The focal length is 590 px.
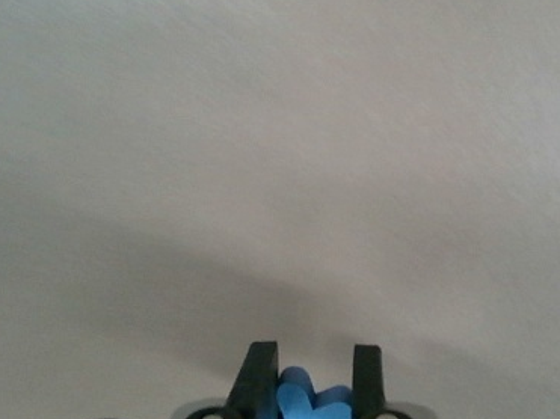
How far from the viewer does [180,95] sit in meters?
0.185

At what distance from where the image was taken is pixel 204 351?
0.658 feet

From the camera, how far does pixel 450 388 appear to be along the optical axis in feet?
0.626

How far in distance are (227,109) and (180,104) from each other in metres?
0.015

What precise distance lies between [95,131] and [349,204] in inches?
3.28

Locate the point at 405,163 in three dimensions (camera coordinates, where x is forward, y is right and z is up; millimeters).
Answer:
(179, 39, 14)

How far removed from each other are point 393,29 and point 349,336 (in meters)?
0.099

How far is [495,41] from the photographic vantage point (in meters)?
0.167

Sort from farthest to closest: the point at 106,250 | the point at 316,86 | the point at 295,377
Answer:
the point at 106,250
the point at 316,86
the point at 295,377

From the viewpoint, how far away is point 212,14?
0.587ft

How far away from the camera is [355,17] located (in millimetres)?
172

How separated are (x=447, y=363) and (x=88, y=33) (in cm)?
15.5

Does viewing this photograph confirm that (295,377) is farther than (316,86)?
No

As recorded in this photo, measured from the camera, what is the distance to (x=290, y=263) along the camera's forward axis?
0.191 m

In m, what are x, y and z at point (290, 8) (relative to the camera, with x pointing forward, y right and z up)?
(0.175, 0.003, 0.061)

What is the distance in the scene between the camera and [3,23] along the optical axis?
18.9 cm

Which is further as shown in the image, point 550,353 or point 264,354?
point 550,353

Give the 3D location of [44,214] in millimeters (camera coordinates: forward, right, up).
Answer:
(200, -75, -1)

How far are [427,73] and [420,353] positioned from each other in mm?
90

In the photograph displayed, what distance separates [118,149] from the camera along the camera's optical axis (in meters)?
0.192

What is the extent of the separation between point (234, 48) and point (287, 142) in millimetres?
33

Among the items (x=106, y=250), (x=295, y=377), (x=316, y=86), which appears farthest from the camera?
(x=106, y=250)
